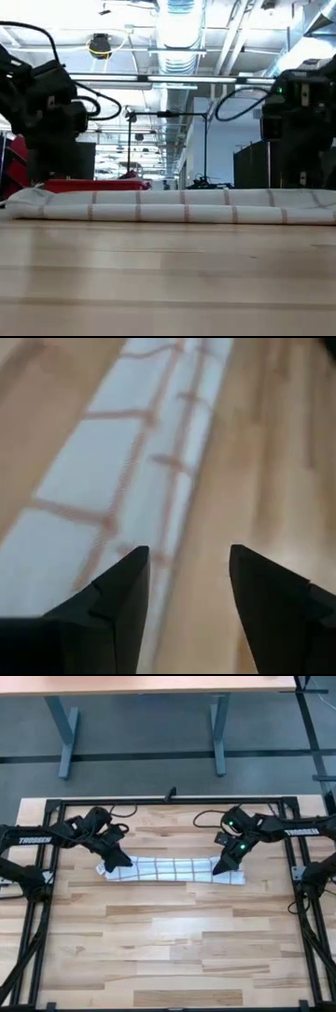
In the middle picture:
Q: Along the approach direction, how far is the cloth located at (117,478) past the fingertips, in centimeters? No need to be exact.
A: Something like 9 centimeters.
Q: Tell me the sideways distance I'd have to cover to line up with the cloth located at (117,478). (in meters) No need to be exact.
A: 0.04 meters to the left, roughly.
